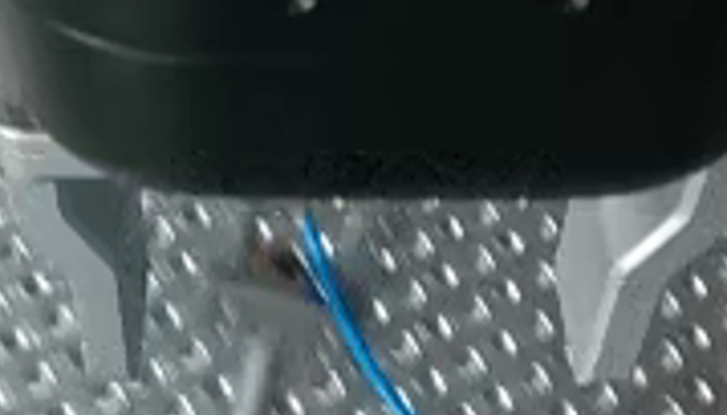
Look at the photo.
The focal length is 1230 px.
Looking at this photo, would you say the clip at (270, 294) is nearer to the camera than the point at (180, 392)?
Answer: Yes
Is the point at (22, 396) nearer to the point the photo was taken from than the point at (347, 246)?
Answer: Yes
Along the viewing direction, how far away is the point at (542, 331)?
Answer: ~38.4 centimetres
Please compute the straight-line distance between the point at (22, 396) and the clip at (270, 294).
Answer: ~14.4 centimetres
Find the real distance, not the image one, between the point at (460, 238) and the point at (347, 246).
Answer: ~3.8 centimetres
Estimate depth: the point at (176, 408).
Answer: ~33.9 centimetres
